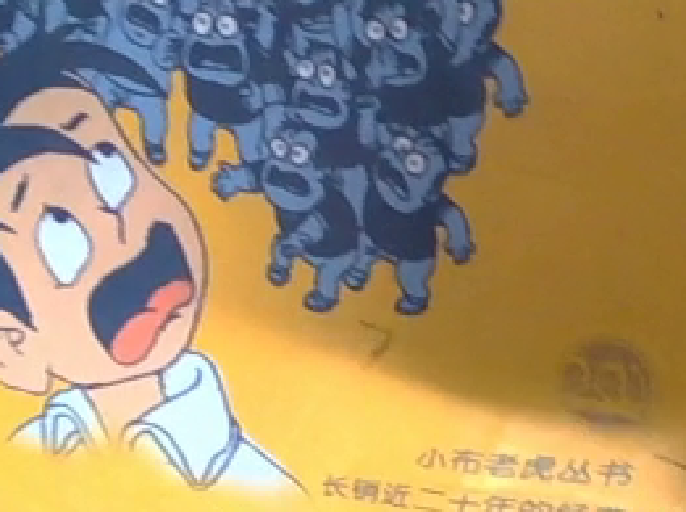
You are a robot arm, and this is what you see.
<question>Is the cover @ (340,17) more than 3 inches from where the picture was taken?</question>
<answer>Yes</answer>
<question>Is pixel (248,140) more than 7 inches from where the picture was taken?</question>
<answer>No</answer>
<question>how far away is pixel (605,282) from the camera in this shot
Round it.</question>
<answer>4 inches</answer>
<question>Camera-to-pixel (566,395) range? Round it.</question>
<answer>4 inches</answer>
